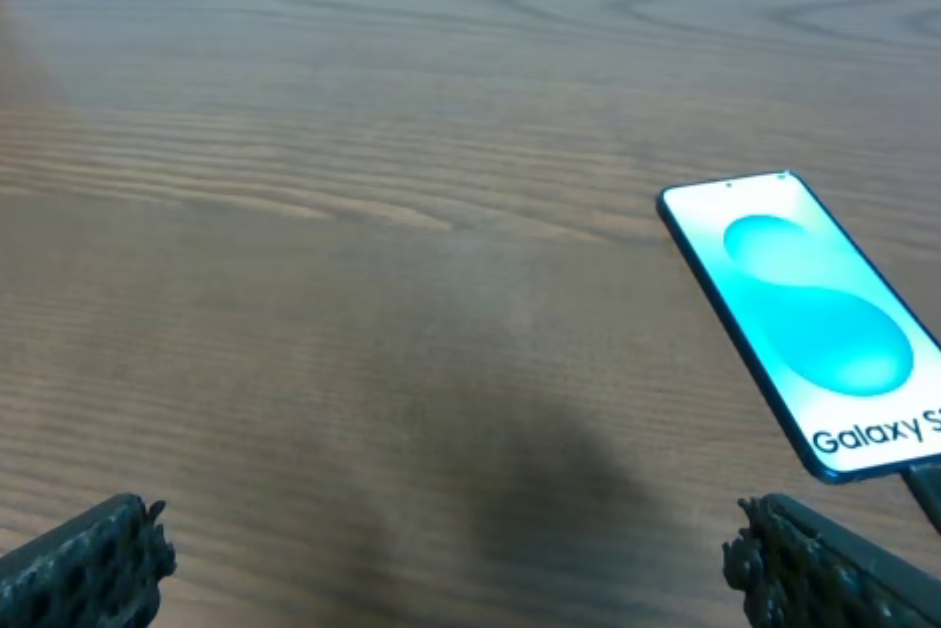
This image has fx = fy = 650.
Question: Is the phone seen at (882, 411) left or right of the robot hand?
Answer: right

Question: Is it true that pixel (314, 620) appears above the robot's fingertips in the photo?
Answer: no

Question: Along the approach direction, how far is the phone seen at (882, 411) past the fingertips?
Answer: 0.125 metres

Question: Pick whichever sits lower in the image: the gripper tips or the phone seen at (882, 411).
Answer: the gripper tips

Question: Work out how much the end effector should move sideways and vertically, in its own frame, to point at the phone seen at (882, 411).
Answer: 0.163 metres right and 0.066 metres down

